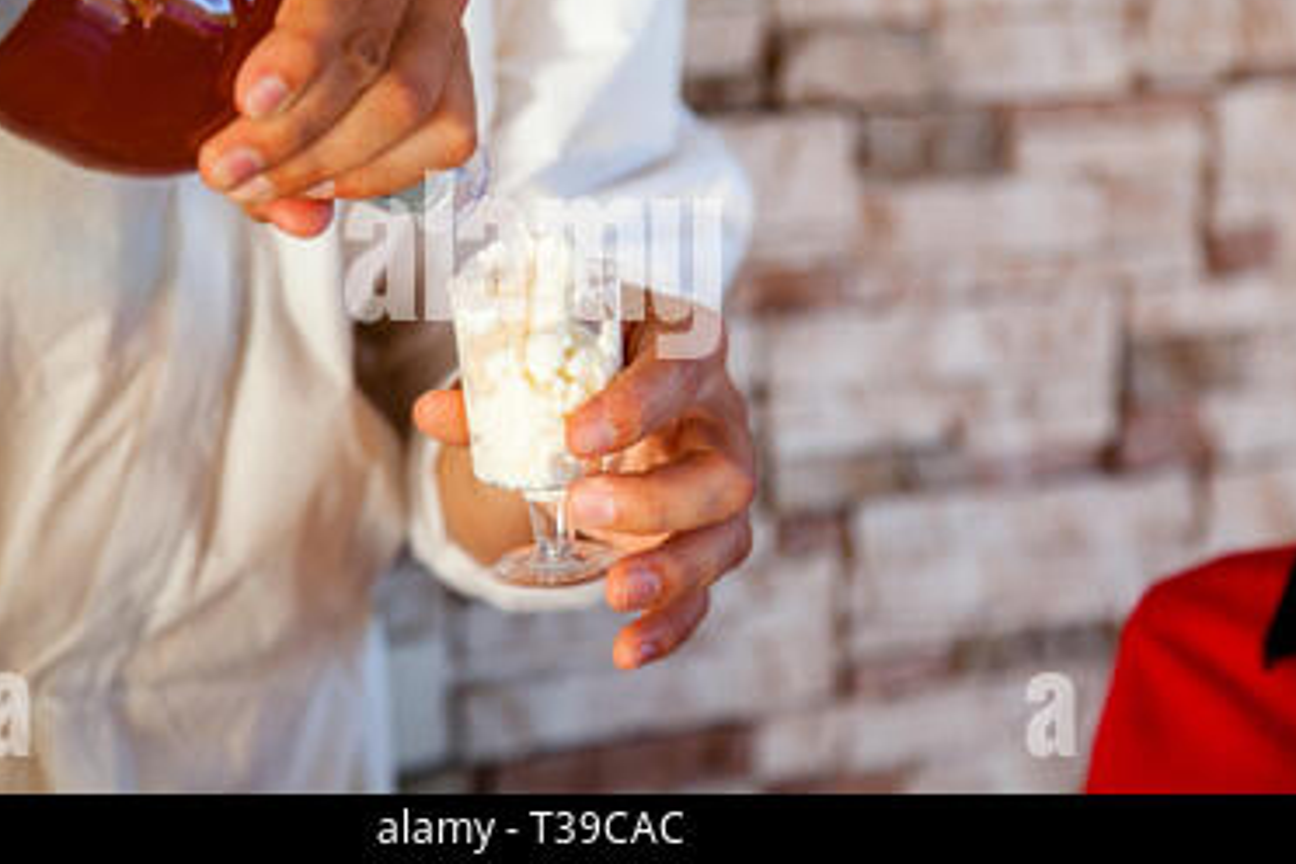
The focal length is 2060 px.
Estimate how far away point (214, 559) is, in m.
0.69
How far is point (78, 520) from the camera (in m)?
0.66
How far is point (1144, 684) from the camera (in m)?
0.59
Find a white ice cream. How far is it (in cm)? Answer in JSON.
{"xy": [531, 357], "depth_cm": 53.8}
